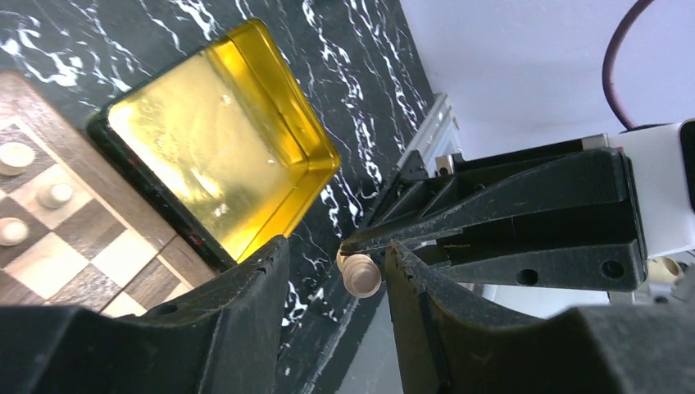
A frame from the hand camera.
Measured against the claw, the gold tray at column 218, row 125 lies left.
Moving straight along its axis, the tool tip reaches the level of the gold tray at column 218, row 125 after 185 millimetres.
